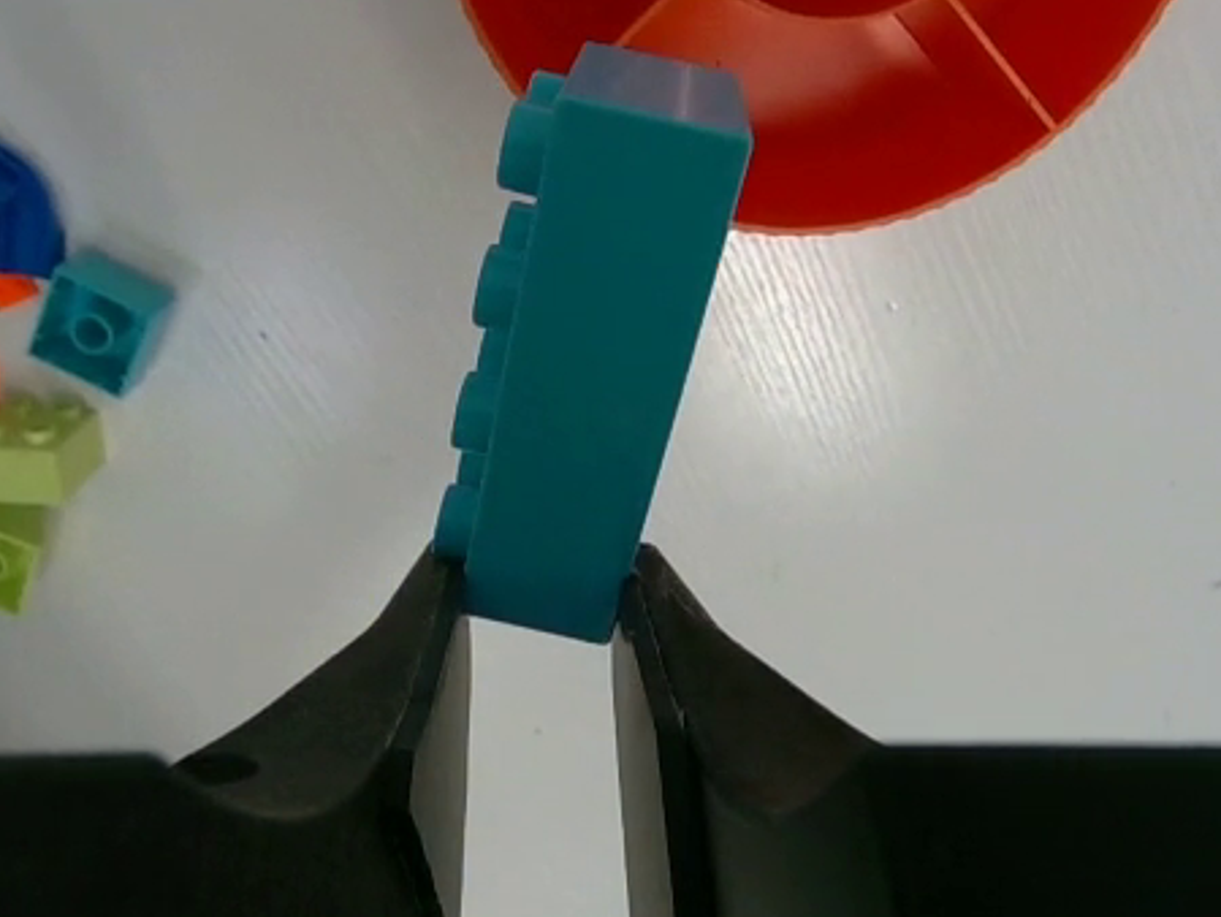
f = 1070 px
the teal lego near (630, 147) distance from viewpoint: 10.7 cm
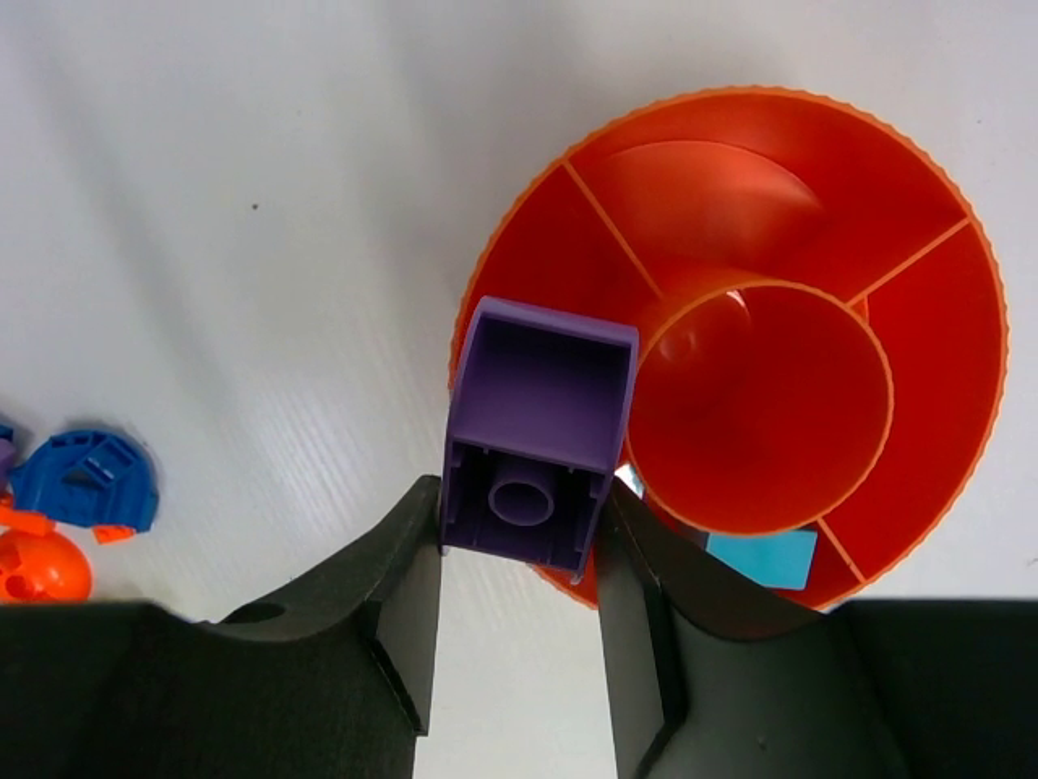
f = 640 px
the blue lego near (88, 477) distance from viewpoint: 26.3 cm
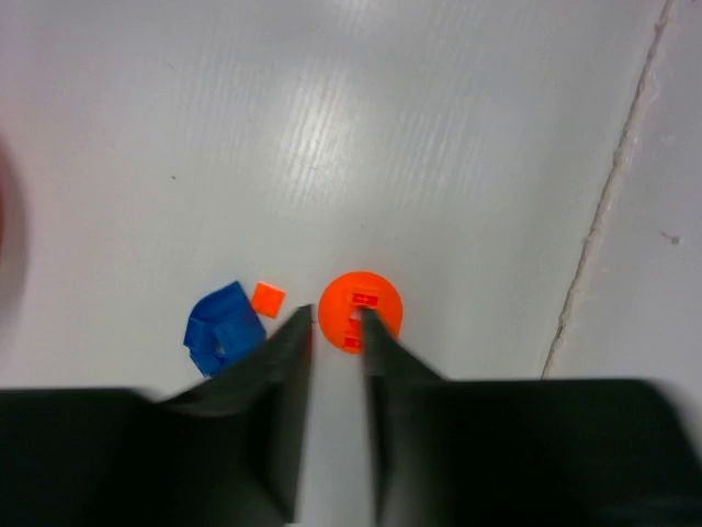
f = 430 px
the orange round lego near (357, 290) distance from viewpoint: 23.2 cm
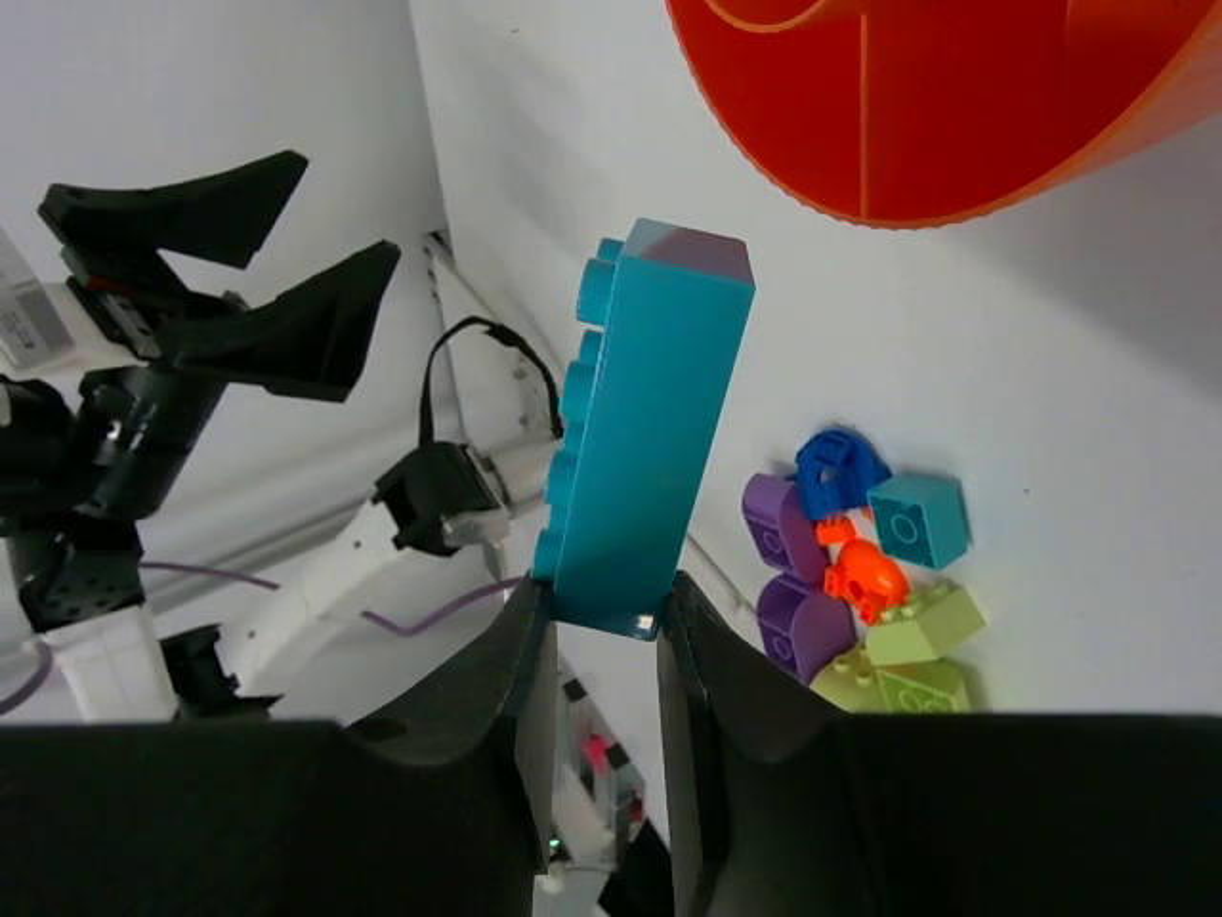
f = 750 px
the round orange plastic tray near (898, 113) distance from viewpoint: 16.2 cm
